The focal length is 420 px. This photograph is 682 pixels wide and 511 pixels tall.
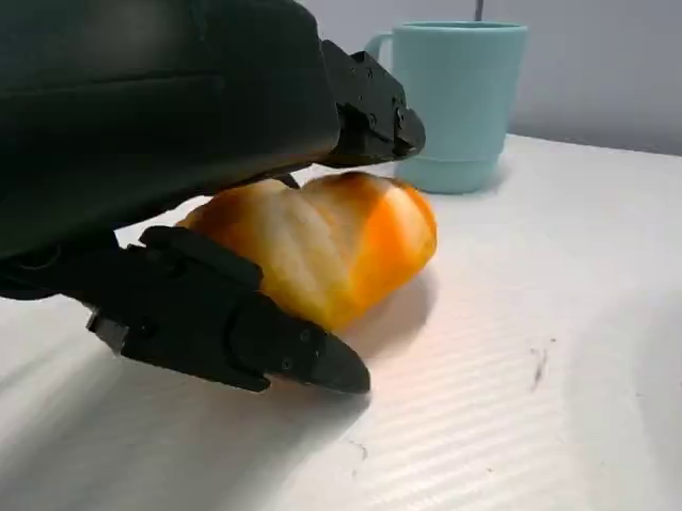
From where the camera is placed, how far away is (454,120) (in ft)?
0.820

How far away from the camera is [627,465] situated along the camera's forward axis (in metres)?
0.115

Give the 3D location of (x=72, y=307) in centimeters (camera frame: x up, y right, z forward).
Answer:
(-2.4, -12.1, 19.0)

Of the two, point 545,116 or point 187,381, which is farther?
point 545,116

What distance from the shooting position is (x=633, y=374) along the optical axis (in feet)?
0.467

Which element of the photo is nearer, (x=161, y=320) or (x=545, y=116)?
(x=161, y=320)

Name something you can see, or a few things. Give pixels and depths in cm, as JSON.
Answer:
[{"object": "bread", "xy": [331, 251], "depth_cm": 12.4}, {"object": "teal mug", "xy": [458, 96], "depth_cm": 24.2}]

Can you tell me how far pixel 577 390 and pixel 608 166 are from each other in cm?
24.0

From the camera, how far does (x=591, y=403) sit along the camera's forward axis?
13.3 centimetres

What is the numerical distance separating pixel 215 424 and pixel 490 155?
22.6 cm

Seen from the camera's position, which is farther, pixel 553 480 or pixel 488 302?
pixel 488 302

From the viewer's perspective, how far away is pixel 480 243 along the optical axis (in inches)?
8.79

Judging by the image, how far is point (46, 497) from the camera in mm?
115

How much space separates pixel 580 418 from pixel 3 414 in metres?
0.188

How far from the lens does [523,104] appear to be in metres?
0.398

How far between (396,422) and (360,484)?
0.076 feet

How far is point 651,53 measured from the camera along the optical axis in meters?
0.326

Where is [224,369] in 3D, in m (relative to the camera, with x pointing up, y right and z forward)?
(-0.024, -0.025, 0.090)
